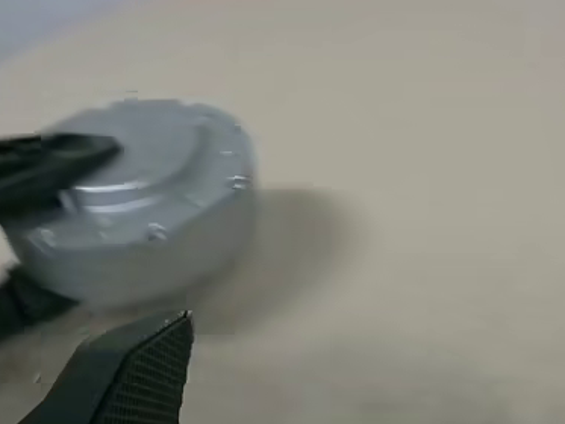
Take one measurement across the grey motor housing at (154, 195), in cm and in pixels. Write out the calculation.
Physical size ≈ 7.8 cm
Opposite edges: (6, 233), (253, 171)
Size in the image = √((253 - 6)² + (233 - 171)²) = 255 px
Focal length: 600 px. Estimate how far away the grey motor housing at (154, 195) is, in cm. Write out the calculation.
Distance = focal length · physical size / size in the image = 600 · 7.8 / 255 = 18.4 cm
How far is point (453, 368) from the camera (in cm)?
17.9
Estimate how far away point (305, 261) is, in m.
0.235
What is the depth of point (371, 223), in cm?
24.7
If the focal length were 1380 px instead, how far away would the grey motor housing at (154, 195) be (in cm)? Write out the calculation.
Distance = focal length · physical size / size in the image = 1380 · 7.8 / 255 = 42.2 cm
